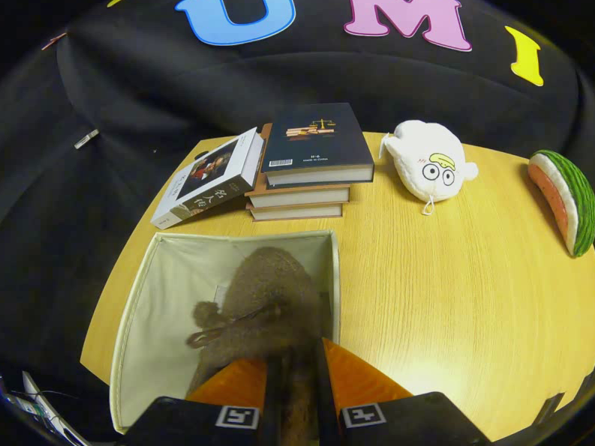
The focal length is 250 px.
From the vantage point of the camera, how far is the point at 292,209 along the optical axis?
0.426 m

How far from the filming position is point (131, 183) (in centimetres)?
80.4

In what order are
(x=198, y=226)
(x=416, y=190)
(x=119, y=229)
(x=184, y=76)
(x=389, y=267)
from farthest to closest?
(x=119, y=229)
(x=184, y=76)
(x=198, y=226)
(x=416, y=190)
(x=389, y=267)

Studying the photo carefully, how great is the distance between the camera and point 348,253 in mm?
385

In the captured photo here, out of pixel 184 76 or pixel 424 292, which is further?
pixel 184 76

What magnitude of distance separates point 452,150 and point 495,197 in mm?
166

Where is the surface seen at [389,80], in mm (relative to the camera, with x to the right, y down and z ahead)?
(246, -459, 536)

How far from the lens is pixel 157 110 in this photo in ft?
2.131

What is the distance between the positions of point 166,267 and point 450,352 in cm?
38.2

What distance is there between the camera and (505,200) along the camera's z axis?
15.37 inches

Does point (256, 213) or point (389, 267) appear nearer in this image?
point (389, 267)

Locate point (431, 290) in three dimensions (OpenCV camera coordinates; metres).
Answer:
(0.201, 0.111, 0.314)

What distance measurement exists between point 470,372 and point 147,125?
3.613ft

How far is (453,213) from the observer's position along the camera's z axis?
0.395m

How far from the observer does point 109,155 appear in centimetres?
69.1

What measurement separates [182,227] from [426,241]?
48.0 cm

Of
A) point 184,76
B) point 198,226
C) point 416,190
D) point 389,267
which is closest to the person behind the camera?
point 389,267

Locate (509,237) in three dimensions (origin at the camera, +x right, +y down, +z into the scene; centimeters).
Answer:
(39.7, 1.8, 33.4)

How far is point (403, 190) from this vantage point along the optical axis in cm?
45.4

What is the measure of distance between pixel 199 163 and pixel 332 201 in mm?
321

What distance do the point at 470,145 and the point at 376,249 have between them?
1.594 ft

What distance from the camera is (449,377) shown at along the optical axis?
0.720 feet

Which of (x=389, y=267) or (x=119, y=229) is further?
(x=119, y=229)
